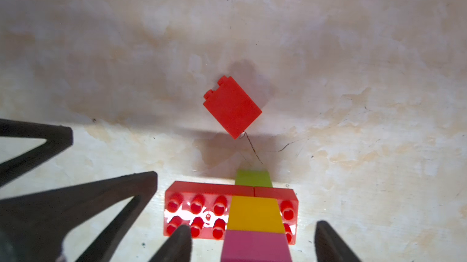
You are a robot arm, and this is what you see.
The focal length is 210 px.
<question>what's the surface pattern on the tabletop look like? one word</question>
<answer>mottled</answer>
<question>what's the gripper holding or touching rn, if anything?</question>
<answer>a stack of toy bricks</answer>
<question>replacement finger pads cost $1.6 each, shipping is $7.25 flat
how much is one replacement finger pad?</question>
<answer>One replacement finger pad costs $1.6.</answer>
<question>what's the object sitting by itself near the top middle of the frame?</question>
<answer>a small red toy brick</answer>
